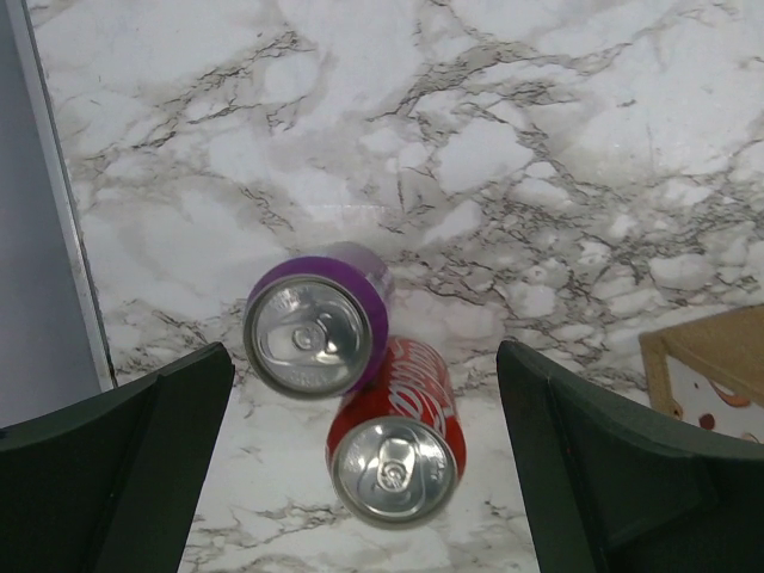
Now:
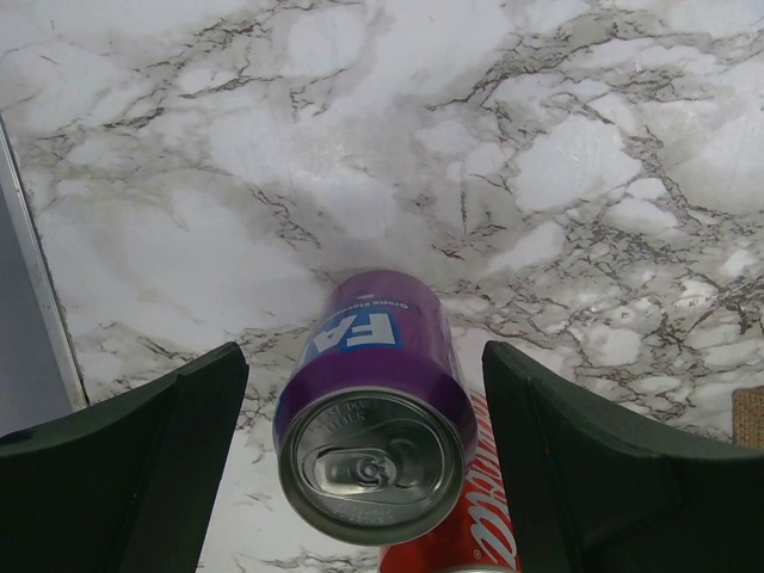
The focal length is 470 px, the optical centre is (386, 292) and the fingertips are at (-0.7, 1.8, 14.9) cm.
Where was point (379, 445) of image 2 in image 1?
[311, 319]
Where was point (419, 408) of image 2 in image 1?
[340, 294]
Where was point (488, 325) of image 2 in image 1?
[429, 286]
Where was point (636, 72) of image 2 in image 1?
[519, 84]
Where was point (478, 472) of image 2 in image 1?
[401, 371]
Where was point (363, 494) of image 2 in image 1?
[301, 360]
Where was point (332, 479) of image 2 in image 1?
[279, 347]
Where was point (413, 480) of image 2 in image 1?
[337, 348]
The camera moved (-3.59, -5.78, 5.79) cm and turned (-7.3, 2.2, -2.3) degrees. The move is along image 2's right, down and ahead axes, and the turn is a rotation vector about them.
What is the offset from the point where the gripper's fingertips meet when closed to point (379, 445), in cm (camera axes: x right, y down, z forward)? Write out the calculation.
In image 1: (311, 319)
Lens distortion: small
Corrected for the turn = (311, 319) rotated by (7.3, -2.2, 2.3) degrees = (292, 256)
Shift in y = 256 − 445 = -189 px
Pixels from centre = 256 − 292 = -36 px
Depth = (focal length × move down − pixels from centre × move ahead) / shift = (470 × (-5.78) − (-36) × 5.79) / (-189) = (-2716.6 − (-208.44)) / (-189) = -2508.16 / (-189) = 13.3 cm
Right of the camera = (x − centre x) × depth / focal length = (379 − 386) × 13.3 / 470 = -0.2 cm
Down from the camera = (y − centre y) × depth / focal length = (445 − 292) × 13.3 / 470 = 4.3 cm
Offset = (right, down, depth) − fingertips = (-0.2, 4.3, 13.3) − (-0.7, 1.8, 14.9) = (0.5, 2.5, -1.6) cm
Would closing now pinch that exact spot? maybe
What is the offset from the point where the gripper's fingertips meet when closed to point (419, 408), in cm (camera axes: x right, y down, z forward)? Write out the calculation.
In image 1: (340, 294)
Lens distortion: small
Corrected for the turn = (340, 294) rotated by (7.3, -2.2, 2.3) degrees = (322, 231)
Shift in y = 231 − 408 = -177 px
Pixels from centre = 231 − 292 = -61 px
Depth = (focal length × move down − pixels from centre × move ahead) / shift = (470 × (-5.78) − (-61) × 5.79) / (-177) = (-2716.6 − (-353.19)) / (-177) = -2363.41 / (-177) = 13.4 cm
Right of the camera = (x − centre x) × depth / focal length = (419 − 386) × 13.4 / 470 = 0.9 cm
Down from the camera = (y − centre y) × depth / focal length = (408 − 292) × 13.4 / 470 = 3.3 cm
Offset = (right, down, depth) − fingertips = (0.9, 3.3, 13.4) − (-0.7, 1.8, 14.9) = (1.6, 1.5, -1.5) cm
Would closing now pinch that exact spot? yes
